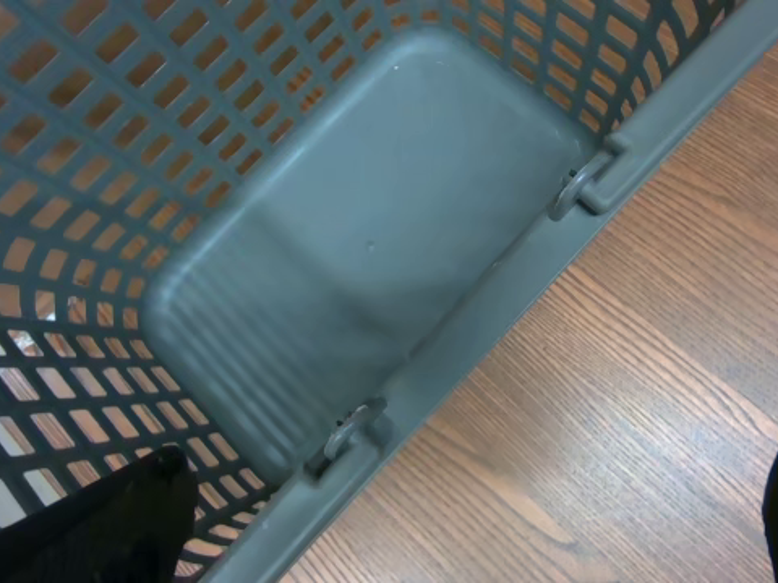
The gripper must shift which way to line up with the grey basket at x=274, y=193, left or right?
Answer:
left
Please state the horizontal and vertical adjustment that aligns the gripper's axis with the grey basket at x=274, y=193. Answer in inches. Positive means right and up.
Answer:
(-6.1, -1.9)
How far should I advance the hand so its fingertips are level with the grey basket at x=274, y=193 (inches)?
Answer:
14.6
